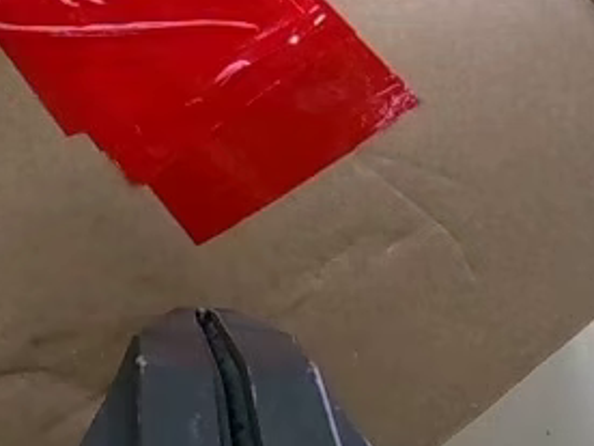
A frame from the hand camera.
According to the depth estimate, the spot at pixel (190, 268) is 11.4 centimetres from the camera.
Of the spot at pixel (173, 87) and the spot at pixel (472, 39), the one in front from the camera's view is the spot at pixel (173, 87).
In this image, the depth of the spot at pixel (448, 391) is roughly 11.7 centimetres.
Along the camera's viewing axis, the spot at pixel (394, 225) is 12.8 centimetres out.
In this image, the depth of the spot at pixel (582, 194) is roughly 14.1 centimetres.
